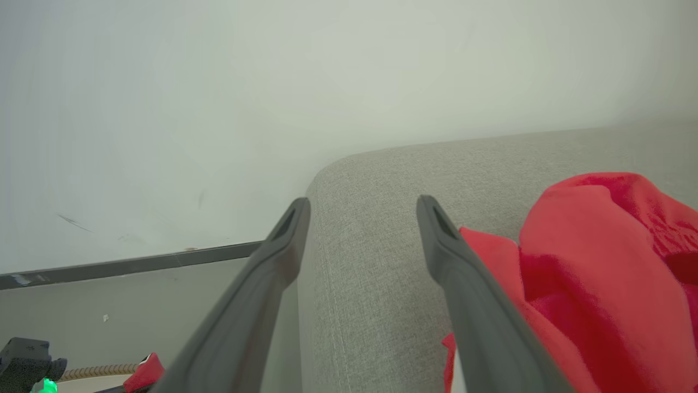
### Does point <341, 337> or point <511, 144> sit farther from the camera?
Point <511, 144>

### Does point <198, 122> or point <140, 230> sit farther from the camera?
Point <140, 230>

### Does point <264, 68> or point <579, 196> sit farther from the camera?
Point <264, 68>

